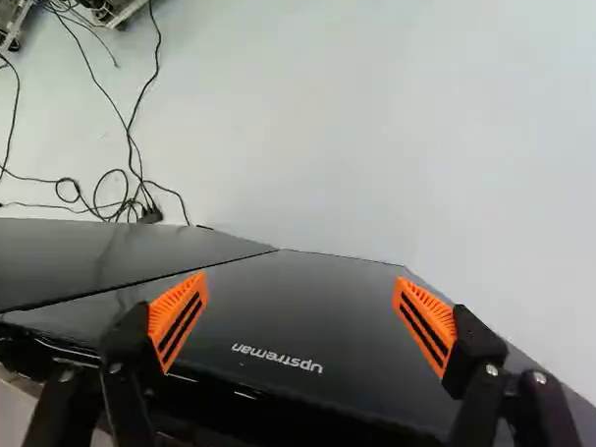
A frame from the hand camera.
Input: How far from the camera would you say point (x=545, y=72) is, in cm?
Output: 73.3 centimeters
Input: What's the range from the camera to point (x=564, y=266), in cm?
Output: 69.4 centimeters
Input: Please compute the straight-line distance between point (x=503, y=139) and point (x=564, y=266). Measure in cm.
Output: 44.6 centimeters
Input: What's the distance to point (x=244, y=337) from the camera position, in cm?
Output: 18.9 centimeters
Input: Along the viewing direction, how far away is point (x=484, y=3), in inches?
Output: 30.9 inches
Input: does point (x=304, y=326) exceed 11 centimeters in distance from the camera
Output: Yep
